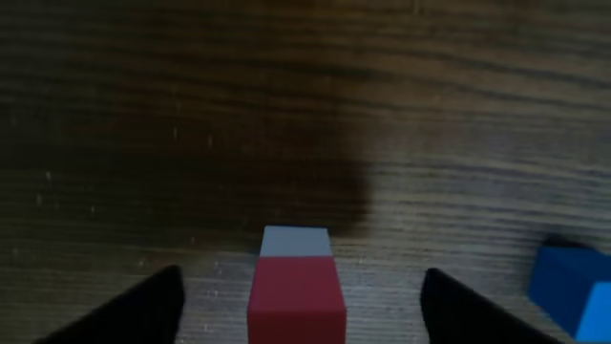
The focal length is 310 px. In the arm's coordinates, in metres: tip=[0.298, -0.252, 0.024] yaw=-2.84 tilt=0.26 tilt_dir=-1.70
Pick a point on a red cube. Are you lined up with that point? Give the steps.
Red cube: pixel (297, 301)
Going straight down, the gripper lands at: (299, 287)
Gap right in the image ≈ -0.002 m
Gap up in the image ≈ 0.005 m (measured parallel to the ground, though from here the point appears below the landing spot)
Image right, in the arm's axes = (cos(yaw), sin(yaw)) = (cos(-2.84), sin(-2.84)) = (-0.955, -0.297)
Image up, in the arm's axes = (-sin(yaw), cos(yaw)) = (0.297, -0.955)
Move = gap right · image right + gap up · image up = -0.002 · (-0.955, -0.297) + 0.005 · (0.297, -0.955) = (0.003, -0.004) m
New position = tip + move = (0.298, -0.252) + (0.003, -0.004) = (0.301, -0.256) m
Length of the move = √(0.003² + (-0.004)²) = 0.005 m
Lined up (within 0.02 m)? 0.005 < 0.02, so yes
